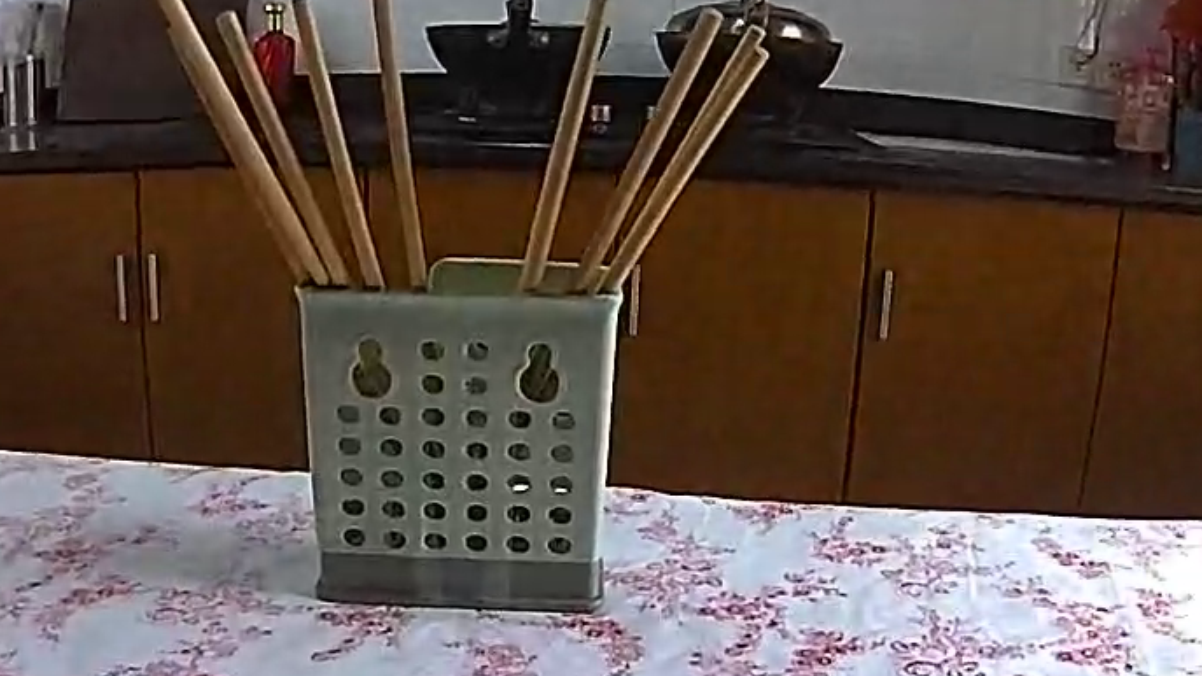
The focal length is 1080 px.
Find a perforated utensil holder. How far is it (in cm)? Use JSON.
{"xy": [462, 403], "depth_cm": 43.9}
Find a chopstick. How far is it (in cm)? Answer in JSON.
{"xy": [571, 118], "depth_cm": 38.3}
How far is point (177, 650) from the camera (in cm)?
41.2
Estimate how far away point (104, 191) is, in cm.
155.1
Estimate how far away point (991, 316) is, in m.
1.595
